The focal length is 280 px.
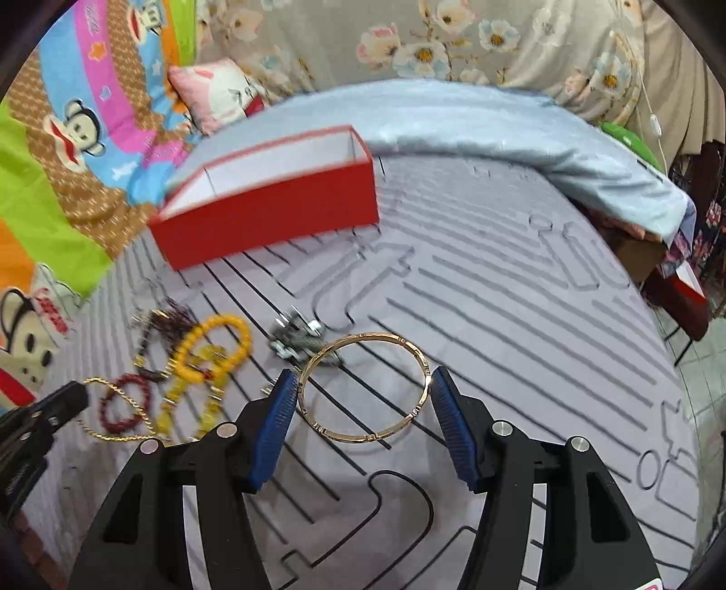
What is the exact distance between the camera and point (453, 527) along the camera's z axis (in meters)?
0.095

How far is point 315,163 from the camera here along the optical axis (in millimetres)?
366

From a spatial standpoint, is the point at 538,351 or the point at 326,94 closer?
the point at 538,351

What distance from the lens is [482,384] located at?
0.468 ft

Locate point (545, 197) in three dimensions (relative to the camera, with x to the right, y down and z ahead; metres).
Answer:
(0.223, -0.134, 0.276)

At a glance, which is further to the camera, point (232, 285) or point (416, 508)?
point (232, 285)

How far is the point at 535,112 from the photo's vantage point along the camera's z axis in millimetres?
616

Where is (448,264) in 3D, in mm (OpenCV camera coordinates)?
(65, -32, 210)

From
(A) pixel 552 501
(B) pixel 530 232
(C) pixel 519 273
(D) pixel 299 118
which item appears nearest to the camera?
(A) pixel 552 501

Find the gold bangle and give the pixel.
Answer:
(365, 386)

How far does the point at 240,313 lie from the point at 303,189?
11.5 centimetres

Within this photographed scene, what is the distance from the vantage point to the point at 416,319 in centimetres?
18.0

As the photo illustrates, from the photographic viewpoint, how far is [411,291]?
196 mm

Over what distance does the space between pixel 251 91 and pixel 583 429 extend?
1291 millimetres

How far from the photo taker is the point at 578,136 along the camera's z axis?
1.508 ft

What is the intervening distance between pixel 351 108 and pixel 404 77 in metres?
0.517

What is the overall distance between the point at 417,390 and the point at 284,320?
9.1 cm

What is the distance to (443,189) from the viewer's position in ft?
0.971
